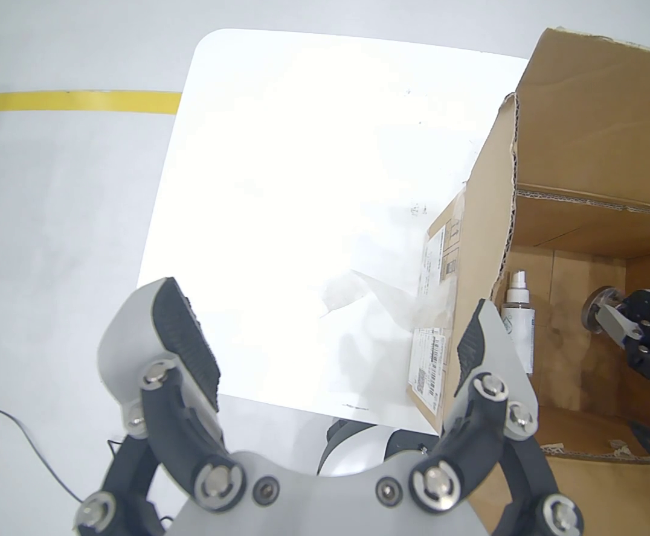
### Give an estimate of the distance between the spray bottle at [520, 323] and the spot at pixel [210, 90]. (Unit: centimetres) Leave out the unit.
58.3

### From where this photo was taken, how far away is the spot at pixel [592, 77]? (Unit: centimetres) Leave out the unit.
17.6

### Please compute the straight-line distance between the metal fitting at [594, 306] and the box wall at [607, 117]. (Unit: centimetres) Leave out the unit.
21.0

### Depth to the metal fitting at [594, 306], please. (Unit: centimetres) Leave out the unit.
29.9

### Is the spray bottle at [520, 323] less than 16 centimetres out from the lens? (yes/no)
no

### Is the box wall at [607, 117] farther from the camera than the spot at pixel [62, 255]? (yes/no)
no

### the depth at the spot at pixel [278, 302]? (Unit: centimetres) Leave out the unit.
42.3

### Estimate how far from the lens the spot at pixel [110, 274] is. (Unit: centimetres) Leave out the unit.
110.7

